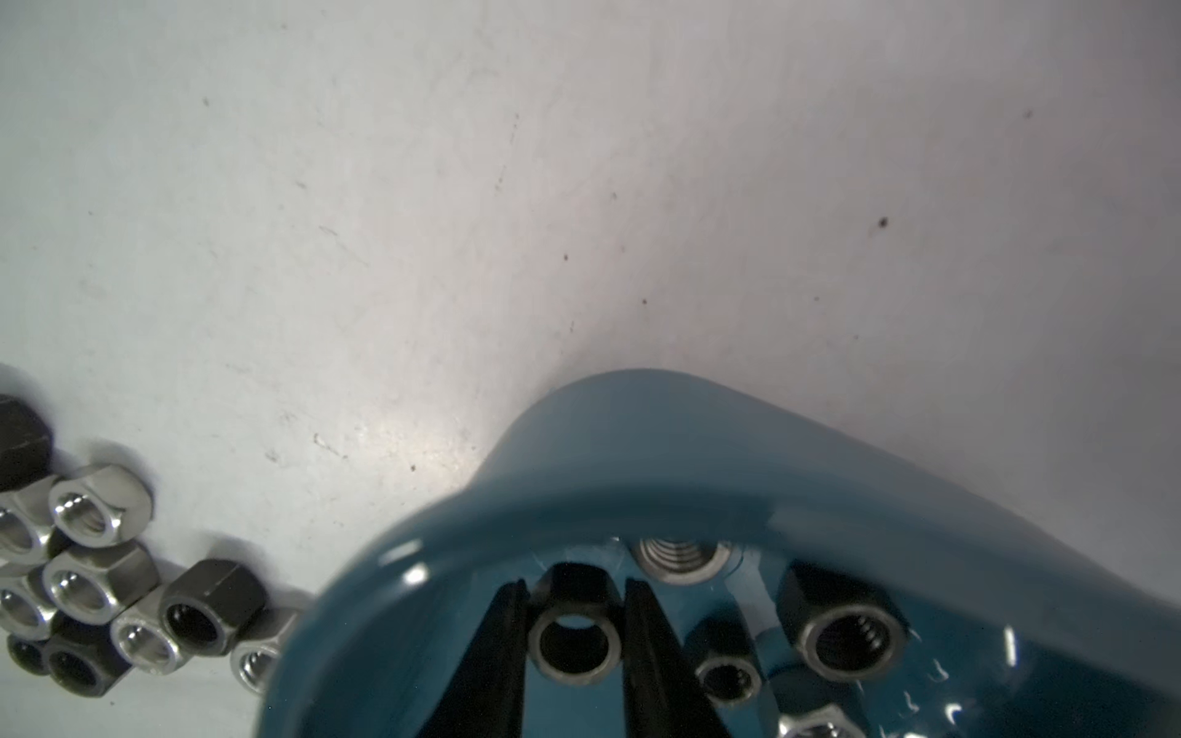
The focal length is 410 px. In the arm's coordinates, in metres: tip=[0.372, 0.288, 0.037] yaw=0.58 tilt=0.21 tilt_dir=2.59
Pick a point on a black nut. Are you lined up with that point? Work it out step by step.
Black nut: at (574, 632)
Where the gripper would land: (583, 605)
Gap right in the picture ≈ -0.002 m
Gap up in the picture ≈ -0.006 m
Picture right, in the arm's axes = (cos(yaw), sin(yaw)) = (cos(0.58), sin(0.58)) = (0.836, 0.548)
Picture up, in the arm's axes = (-sin(yaw), cos(yaw)) = (-0.548, 0.836)
Move = gap right × picture right + gap up × picture up = -0.002 × (0.836, 0.548) + (-0.006) × (-0.548, 0.836) = (0.002, -0.006) m
Goal = tip + move = (0.372, 0.288) + (0.002, -0.006) = (0.374, 0.282) m
Length of the move = √(0.002² + (-0.006)²) = 0.006 m
Lined up (within 0.02 m)? 0.006 < 0.02, so yes
